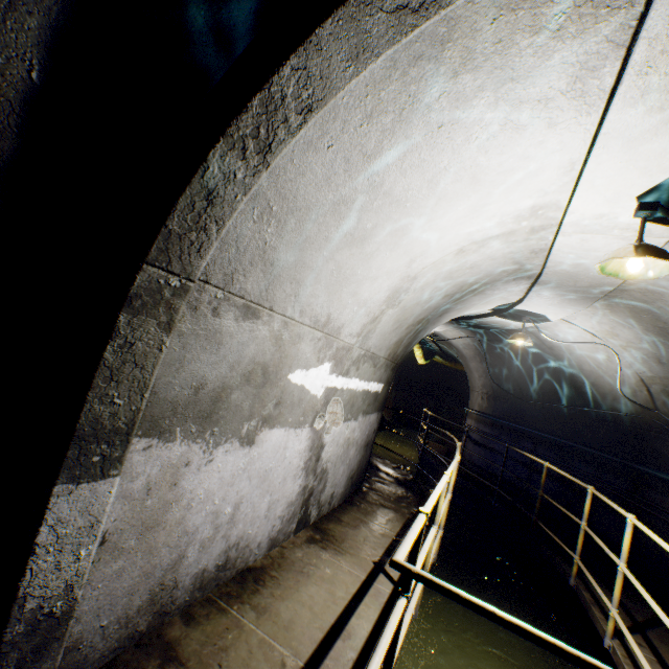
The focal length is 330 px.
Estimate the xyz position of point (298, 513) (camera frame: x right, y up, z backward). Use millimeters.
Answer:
(-406, -2016, -3762)

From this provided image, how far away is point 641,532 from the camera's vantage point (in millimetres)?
5352

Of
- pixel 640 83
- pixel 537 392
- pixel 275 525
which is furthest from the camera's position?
pixel 537 392

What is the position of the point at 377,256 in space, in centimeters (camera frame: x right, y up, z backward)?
(39, 70, -299)

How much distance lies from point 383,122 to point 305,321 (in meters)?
1.53

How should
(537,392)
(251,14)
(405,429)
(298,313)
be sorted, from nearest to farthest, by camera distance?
(251,14)
(298,313)
(537,392)
(405,429)

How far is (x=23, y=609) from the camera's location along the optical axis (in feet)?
4.21

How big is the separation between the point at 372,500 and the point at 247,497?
323cm

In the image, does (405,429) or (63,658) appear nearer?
(63,658)

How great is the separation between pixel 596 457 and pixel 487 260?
5367mm

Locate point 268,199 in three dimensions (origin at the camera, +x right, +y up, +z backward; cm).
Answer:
(-36, 74, -184)

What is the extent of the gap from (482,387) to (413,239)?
27.7ft

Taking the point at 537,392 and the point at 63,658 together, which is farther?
the point at 537,392

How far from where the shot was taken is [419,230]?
297 centimetres

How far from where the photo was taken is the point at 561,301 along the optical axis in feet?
16.4

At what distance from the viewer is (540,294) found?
16.2ft

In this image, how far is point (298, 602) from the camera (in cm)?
278

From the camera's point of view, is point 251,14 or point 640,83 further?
point 640,83

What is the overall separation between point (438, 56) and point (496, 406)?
9587mm

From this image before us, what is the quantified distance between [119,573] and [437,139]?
10.4 ft

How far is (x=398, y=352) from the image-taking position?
5.60m

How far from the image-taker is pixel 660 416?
5.29 m

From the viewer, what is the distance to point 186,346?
6.22 feet
